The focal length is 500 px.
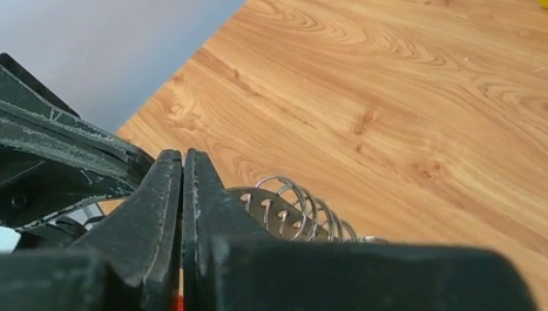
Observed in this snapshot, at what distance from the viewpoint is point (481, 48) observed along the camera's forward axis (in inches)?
21.20

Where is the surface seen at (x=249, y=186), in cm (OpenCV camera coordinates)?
(-2.9, 3.3, 57.1)

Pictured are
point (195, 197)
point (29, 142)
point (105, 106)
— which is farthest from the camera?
point (105, 106)

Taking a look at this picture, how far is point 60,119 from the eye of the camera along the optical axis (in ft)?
0.528

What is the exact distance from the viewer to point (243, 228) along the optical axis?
0.090 metres

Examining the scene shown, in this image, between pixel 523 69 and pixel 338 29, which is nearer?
pixel 523 69

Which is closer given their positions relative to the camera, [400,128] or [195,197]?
[195,197]

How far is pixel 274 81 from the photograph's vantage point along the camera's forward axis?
64.4 centimetres

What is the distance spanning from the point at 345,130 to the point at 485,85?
13.7cm

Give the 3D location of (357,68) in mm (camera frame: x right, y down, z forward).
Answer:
(93, -101, 595)

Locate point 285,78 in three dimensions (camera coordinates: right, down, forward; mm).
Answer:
(13, -98, 640)

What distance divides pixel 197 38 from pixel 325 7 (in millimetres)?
229

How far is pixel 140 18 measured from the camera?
72.8 centimetres

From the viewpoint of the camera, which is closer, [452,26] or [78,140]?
[78,140]

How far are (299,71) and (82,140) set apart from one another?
1.625 ft

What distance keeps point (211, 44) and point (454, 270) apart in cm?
74.3

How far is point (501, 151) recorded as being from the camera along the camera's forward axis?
0.472 meters

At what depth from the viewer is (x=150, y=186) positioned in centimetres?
11.1

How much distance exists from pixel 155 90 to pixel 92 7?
176mm

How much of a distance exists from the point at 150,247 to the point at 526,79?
0.495 meters

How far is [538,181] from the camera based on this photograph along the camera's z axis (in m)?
0.447

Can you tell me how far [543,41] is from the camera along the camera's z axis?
513 mm

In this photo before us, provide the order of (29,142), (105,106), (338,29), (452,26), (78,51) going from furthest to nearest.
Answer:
(105,106) > (78,51) > (338,29) > (452,26) > (29,142)
